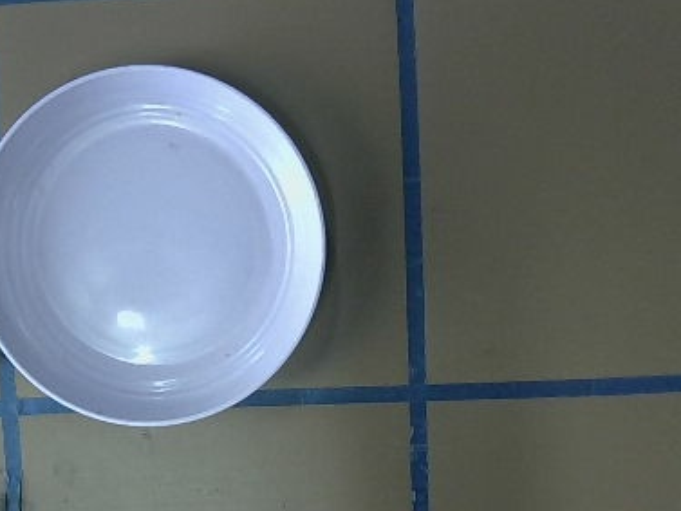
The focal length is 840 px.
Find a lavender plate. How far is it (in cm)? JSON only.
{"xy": [147, 242], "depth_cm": 48.2}
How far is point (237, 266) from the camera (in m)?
0.479
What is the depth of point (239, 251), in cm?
47.9
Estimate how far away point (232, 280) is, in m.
0.480
